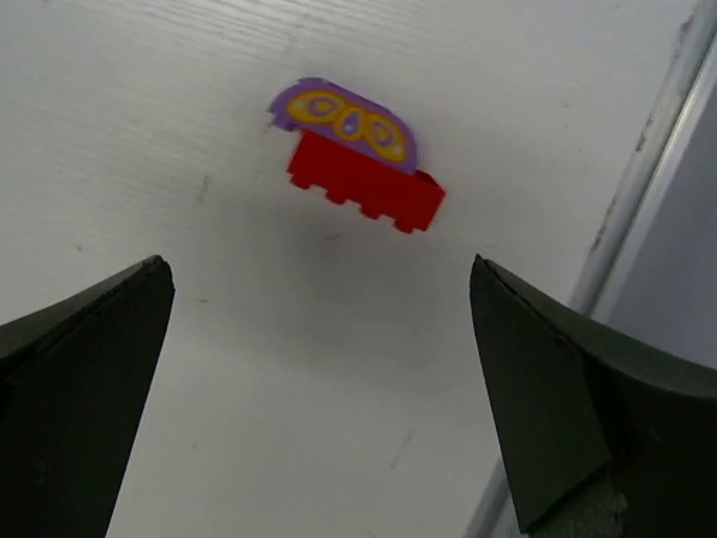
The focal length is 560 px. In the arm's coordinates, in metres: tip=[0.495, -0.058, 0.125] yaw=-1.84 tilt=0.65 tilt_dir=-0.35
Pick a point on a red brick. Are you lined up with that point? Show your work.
Red brick: pixel (364, 186)
Spot straight below the gripper: (315, 186)
Offset right in the image ≈ 0.020 m
Offset up in the image ≈ 0.007 m
Image right, in the arm's axes = (cos(yaw), sin(yaw)) = (cos(-1.84), sin(-1.84)) = (-0.266, -0.964)
Image up, in the arm's axes = (-sin(yaw), cos(yaw)) = (0.964, -0.266)
Move = offset right × image right + offset up × image up = 0.020 × (-0.266, -0.964) + 0.007 × (0.964, -0.266) = (0.001, -0.021) m
Goal = tip + move = (0.495, -0.058) + (0.001, -0.021) = (0.496, -0.079) m
Distance to move = √(0.001² + (-0.021)²) = 0.021 m
Lined up (within 0.02 m)? 0.021 ≥ 0.02, so no
